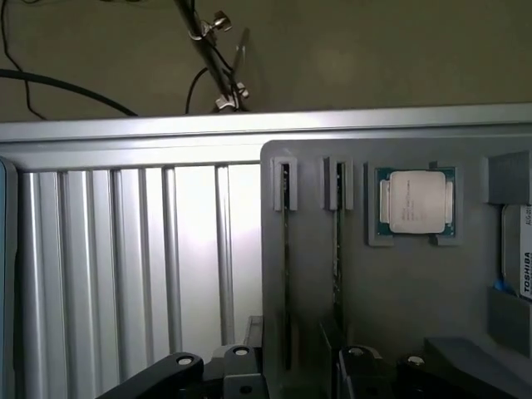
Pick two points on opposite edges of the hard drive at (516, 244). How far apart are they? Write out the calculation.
Actual size ≈ 5.8 cm
Endpoints: (516, 205), (516, 294)
Size in the image = 294 - 205 = 89 px
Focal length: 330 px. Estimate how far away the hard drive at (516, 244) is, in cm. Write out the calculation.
Depth = focal length * actual size / size in the image = 330 * 5.8 / 89 = 21.5 cm
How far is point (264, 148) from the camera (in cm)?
23.4
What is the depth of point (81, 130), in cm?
24.2
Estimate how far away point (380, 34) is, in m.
1.090
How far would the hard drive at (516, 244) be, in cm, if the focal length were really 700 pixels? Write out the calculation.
Depth = focal length * actual size / size in the image = 700 * 5.8 / 89 = 45.6 cm
